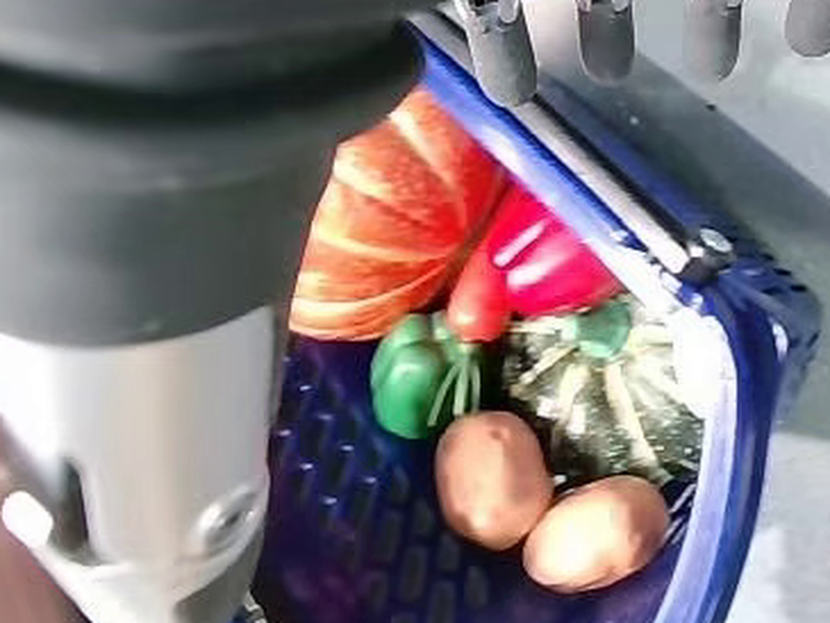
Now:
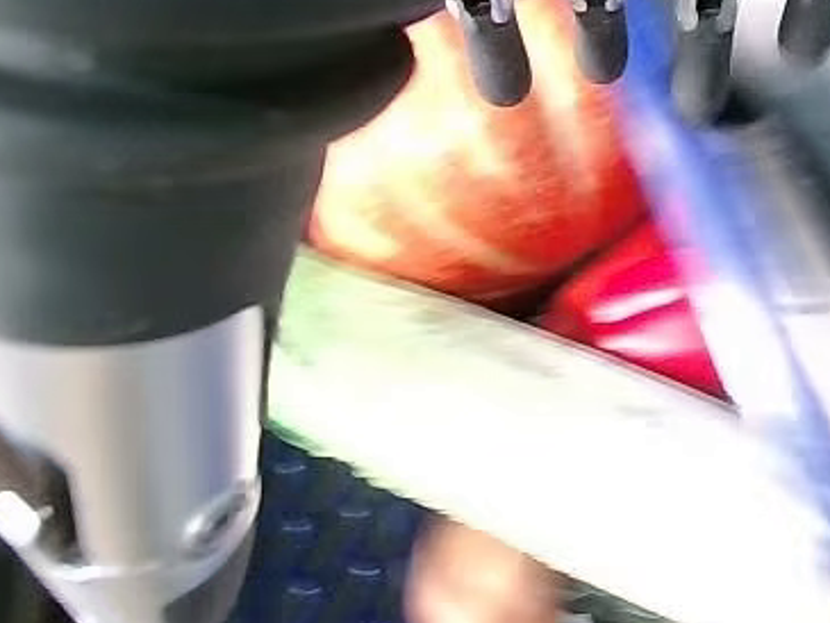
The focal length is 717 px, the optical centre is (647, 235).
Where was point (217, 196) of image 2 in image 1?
on the gripper
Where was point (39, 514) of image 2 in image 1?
on the gripper
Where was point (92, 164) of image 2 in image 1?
on the gripper
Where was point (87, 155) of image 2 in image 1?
on the gripper
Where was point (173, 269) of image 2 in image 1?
on the gripper
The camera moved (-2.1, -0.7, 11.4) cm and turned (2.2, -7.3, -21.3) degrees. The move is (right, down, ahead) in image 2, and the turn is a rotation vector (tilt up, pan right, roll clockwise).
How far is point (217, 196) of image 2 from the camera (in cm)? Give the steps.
Same point in image 1: it moves with the camera, so can't triangulate
Depth ≈ 6.5 cm
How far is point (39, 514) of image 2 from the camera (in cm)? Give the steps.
Same point in image 1: it moves with the camera, so can't triangulate
Depth ≈ 7.0 cm
